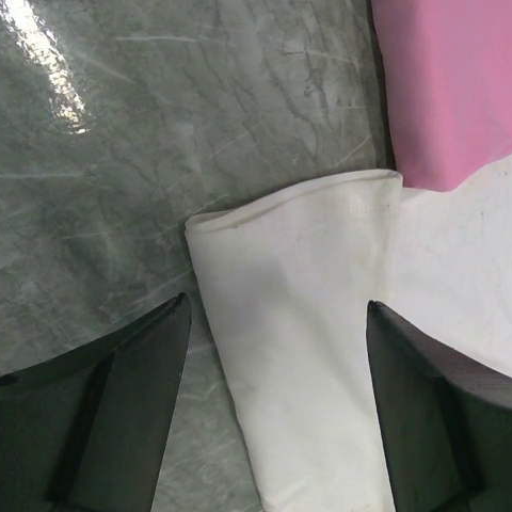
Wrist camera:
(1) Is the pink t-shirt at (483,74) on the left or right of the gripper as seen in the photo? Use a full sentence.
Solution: To line up with the pink t-shirt, the gripper must shift right.
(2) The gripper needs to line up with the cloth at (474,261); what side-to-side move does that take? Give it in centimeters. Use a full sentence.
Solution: Measured left/right from the fingertips, the cloth at (474,261) sits 14.2 centimetres to the right.
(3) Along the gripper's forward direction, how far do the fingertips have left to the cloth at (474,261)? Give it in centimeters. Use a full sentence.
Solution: Looking down the gripper's axis, the fingertips are behind the cloth at (474,261) by 12.1 centimetres.
